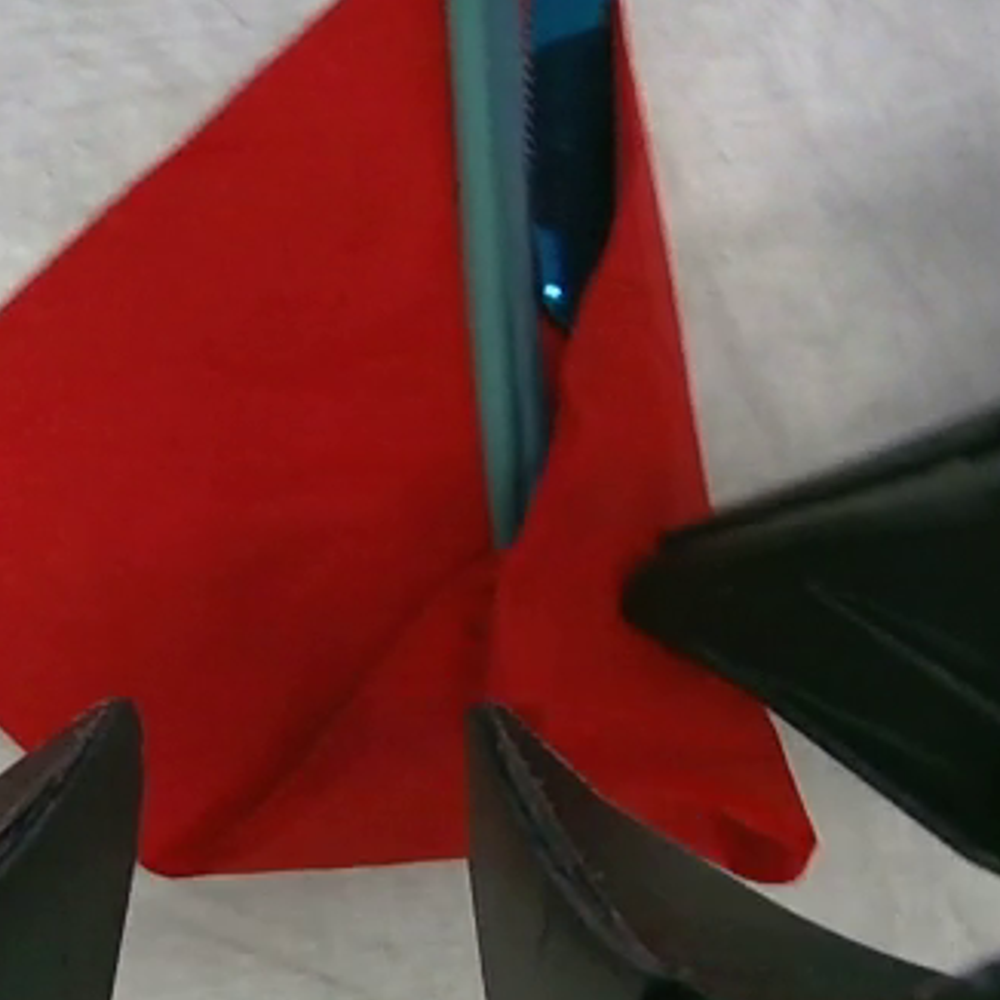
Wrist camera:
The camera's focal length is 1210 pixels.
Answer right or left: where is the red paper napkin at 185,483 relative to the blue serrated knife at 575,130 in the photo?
Left
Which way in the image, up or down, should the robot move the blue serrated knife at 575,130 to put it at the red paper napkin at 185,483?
Down
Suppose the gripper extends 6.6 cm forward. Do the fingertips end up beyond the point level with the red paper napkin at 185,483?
Nope
